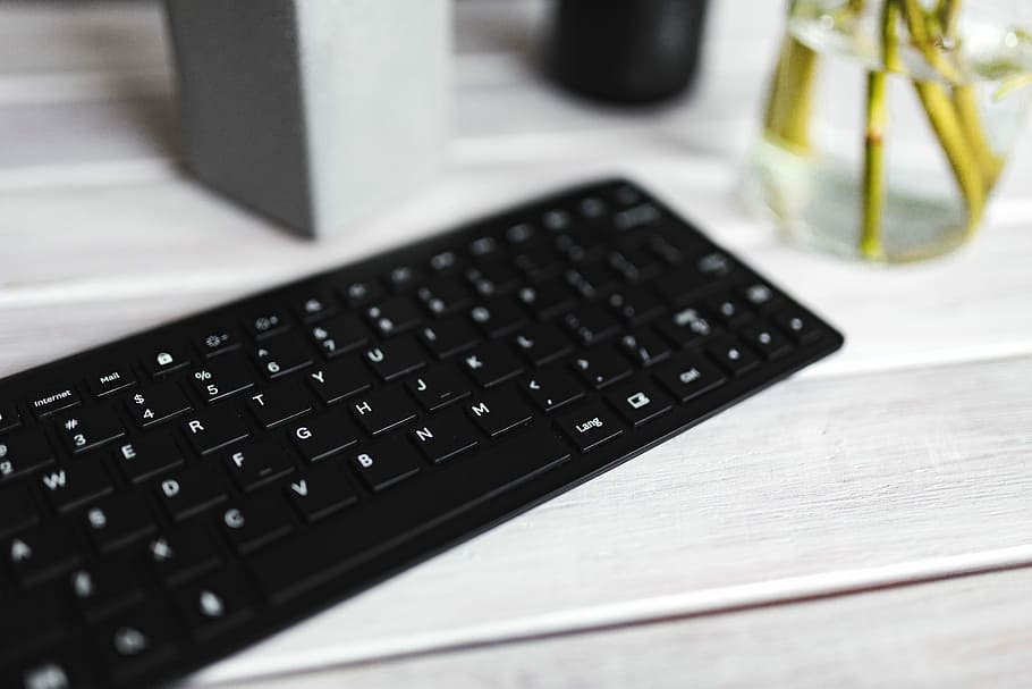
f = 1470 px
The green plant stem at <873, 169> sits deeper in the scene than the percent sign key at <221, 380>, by 6.3 cm.
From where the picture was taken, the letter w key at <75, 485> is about 36.9 cm away.
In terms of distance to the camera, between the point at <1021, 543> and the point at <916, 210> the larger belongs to the point at <916, 210>.
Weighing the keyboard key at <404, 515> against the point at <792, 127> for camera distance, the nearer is the keyboard key at <404, 515>.
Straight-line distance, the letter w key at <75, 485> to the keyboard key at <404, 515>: 8.2 cm.
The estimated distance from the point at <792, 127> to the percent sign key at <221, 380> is 20.4 cm.
